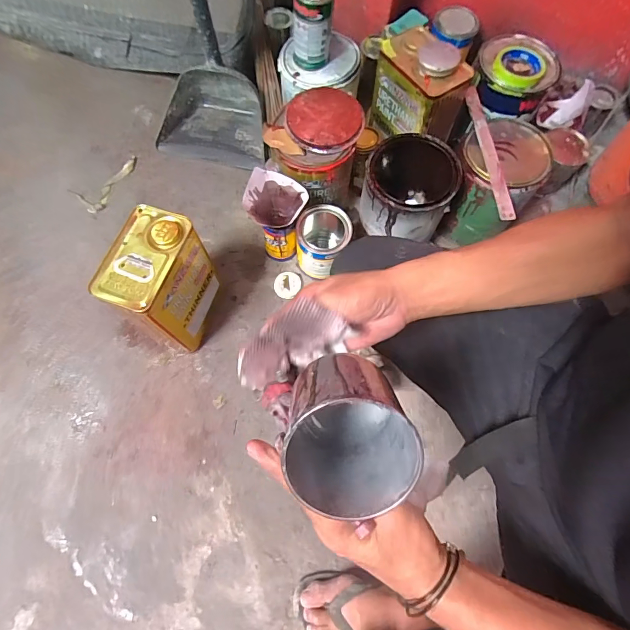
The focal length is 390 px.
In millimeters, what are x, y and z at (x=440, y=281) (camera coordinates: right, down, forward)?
(119, -32, 378)

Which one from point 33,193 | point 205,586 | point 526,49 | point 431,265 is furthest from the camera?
point 33,193

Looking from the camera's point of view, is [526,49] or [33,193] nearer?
[526,49]

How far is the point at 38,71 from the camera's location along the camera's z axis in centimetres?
96.3

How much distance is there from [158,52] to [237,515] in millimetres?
1038

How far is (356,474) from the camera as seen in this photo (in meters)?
0.27

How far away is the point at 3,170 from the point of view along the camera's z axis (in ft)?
2.88

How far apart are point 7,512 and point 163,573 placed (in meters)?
0.28

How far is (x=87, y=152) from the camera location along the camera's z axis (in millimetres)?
895

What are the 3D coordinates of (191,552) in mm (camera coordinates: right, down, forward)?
(-211, 403, 672)

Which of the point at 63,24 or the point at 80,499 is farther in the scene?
the point at 63,24

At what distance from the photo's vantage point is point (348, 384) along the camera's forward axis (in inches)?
9.18

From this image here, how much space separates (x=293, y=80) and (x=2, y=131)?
73.9 cm

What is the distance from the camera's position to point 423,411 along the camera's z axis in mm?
755

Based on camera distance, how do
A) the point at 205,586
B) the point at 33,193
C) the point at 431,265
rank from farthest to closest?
1. the point at 33,193
2. the point at 205,586
3. the point at 431,265

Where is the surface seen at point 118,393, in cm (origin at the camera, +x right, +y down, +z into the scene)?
(-37.8, 15.0, 74.4)

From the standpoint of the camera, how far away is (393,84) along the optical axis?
2.363ft

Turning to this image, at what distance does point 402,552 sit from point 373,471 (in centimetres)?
8.5

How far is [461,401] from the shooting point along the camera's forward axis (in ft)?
1.58

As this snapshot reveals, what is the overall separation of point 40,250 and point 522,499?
950mm

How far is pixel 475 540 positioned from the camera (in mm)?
668

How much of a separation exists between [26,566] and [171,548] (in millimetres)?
231

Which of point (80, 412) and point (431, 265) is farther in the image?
point (80, 412)
